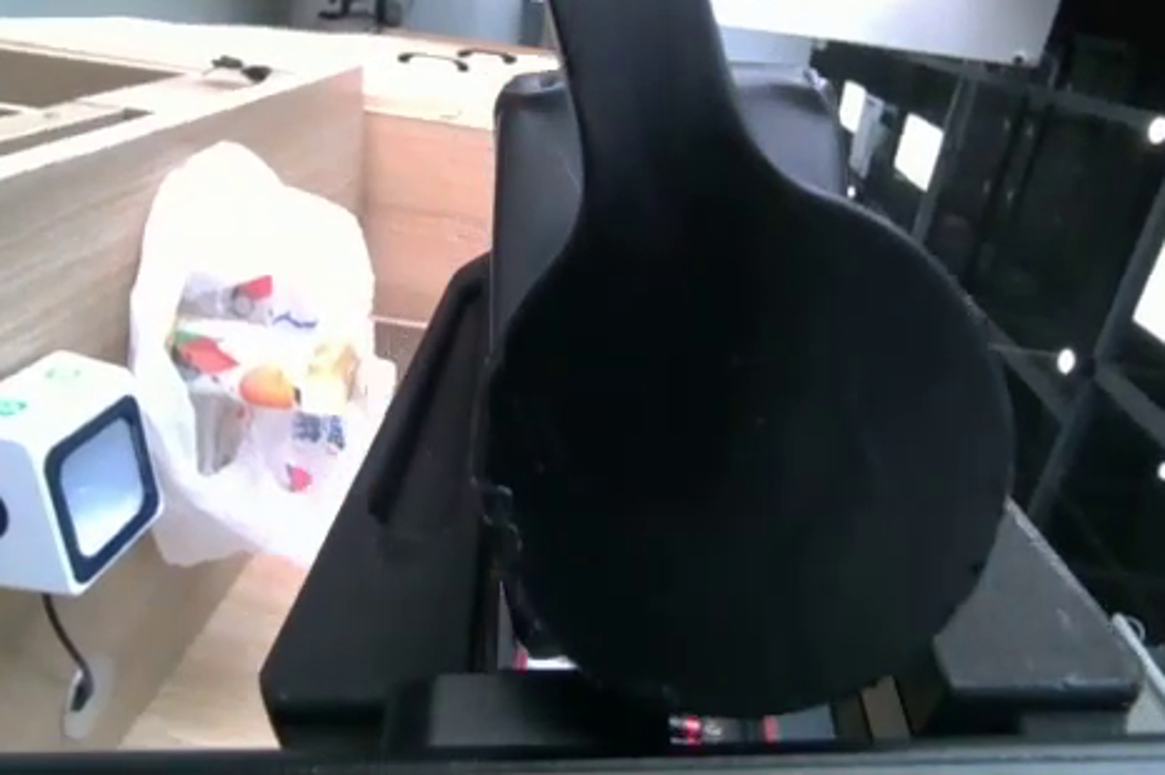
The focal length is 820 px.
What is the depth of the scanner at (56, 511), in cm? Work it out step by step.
Actual size ≈ 13.4 cm
Edges: (32, 363), (70, 592)
Size in pixels = √((70 - 32)² + (592 - 363)²) = 232 px
Distance from the camera = focal length · actual size / size in pixels = 820 · 13.4 / 232 = 47.4 cm
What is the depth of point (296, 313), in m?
0.698
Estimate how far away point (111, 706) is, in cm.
63.7
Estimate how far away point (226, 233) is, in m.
0.550
